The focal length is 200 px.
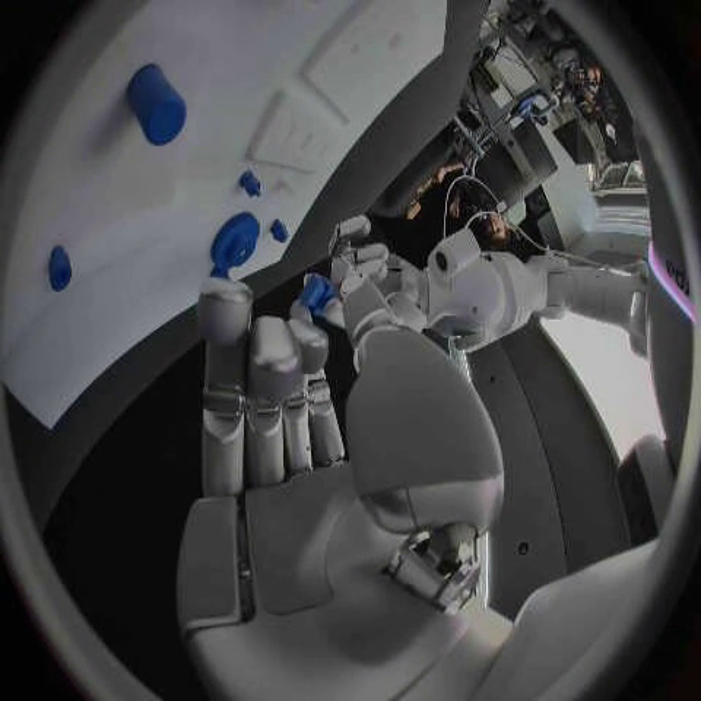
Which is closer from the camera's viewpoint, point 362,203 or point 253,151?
point 253,151

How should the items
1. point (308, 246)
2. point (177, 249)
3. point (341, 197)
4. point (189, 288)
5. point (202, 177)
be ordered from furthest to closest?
1. point (308, 246)
2. point (341, 197)
3. point (189, 288)
4. point (177, 249)
5. point (202, 177)

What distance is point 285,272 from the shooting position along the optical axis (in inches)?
17.90

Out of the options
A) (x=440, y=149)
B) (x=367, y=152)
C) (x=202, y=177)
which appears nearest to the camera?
(x=202, y=177)

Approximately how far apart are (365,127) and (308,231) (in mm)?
204

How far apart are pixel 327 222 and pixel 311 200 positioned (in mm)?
156

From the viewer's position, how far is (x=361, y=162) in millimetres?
295

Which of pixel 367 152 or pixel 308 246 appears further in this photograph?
pixel 308 246

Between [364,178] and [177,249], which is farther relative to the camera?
[364,178]

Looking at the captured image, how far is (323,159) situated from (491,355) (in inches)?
95.73

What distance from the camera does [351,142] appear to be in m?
0.215

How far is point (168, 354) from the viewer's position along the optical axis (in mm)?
223

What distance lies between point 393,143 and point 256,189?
33.6 centimetres

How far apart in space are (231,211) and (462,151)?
1.501m

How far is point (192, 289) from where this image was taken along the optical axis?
0.593 feet

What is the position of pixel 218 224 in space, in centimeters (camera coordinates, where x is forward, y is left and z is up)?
(15.1, 12.1, 9.5)

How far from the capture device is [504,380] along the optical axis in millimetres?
1717

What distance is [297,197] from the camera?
0.235 metres

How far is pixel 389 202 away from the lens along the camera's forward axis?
118.3cm

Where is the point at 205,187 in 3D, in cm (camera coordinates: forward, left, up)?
(10.9, 10.6, 9.8)

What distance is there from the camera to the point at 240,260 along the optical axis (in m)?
0.194

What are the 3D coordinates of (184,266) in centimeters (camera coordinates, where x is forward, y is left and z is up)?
(14.7, 15.4, 6.3)
